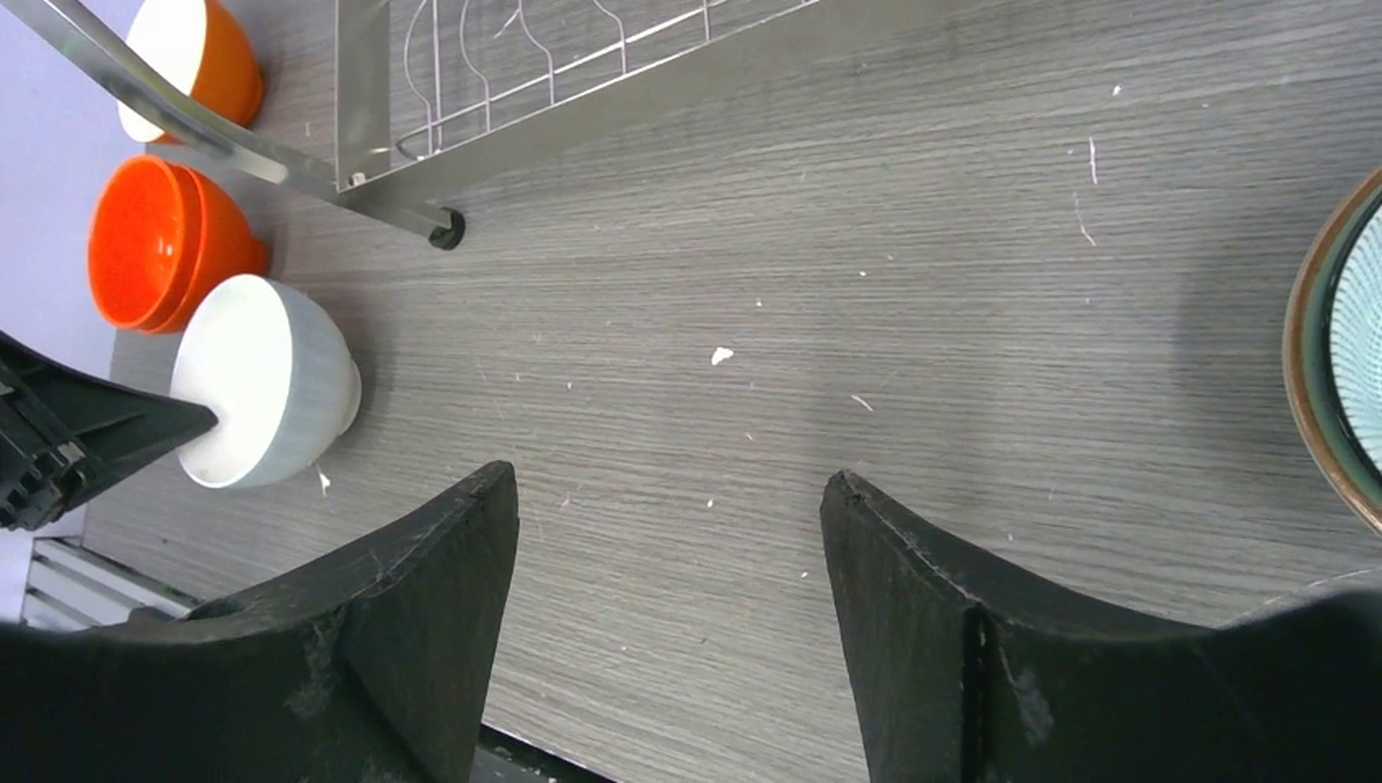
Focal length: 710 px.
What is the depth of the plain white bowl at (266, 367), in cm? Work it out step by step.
Actual size ≈ 11.2 cm
Opposite edges: (250, 274), (277, 481)
Size in the image = √((277 − 250)² + (481 − 274)²) = 209 px
Distance from the camera = focal length × actual size / size in the image = 710 × 11.2 / 209 = 38.0 cm
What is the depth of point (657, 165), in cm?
33.0
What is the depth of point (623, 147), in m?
0.341
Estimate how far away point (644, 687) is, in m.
0.305
